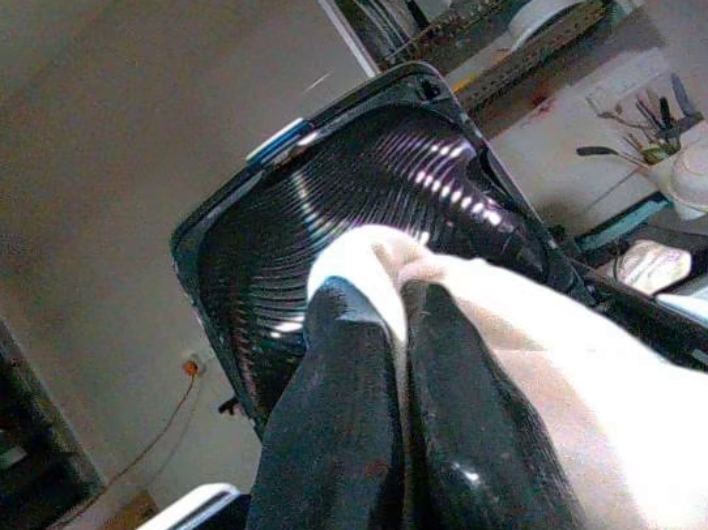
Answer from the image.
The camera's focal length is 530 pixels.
Query: I want the one farther from the camera, the spot at pixel (707,517) or the raised dark lid at pixel (371,216).
A) the raised dark lid at pixel (371,216)
B) the spot at pixel (707,517)
Result: A
Query: Measure the straight-line distance from the spot at pixel (615,419) to the spot at pixel (363,407).
A) 0.108 m
B) 0.163 m
C) 0.047 m
D) 0.071 m
Result: C
Query: Give me the difference in range between the spot at pixel (204,280) and the spot at pixel (665,426), the first being farther.
A) 3.441 m
B) 0.350 m
C) 1.606 m
D) 0.749 m
Result: D
Query: Which is the far one, the spot at pixel (225,363) or the spot at pixel (363,407)?
A) the spot at pixel (363,407)
B) the spot at pixel (225,363)
Result: B
Query: Measure the raised dark lid at pixel (371,216) to the spot at pixel (324,263), straight line.
A) 0.302 m
B) 0.618 m
Result: B
Query: What's the distance to the spot at pixel (615,419) from the camera position?
A) 0.056 m
B) 0.085 m
C) 0.129 m
D) 0.037 m
Result: B
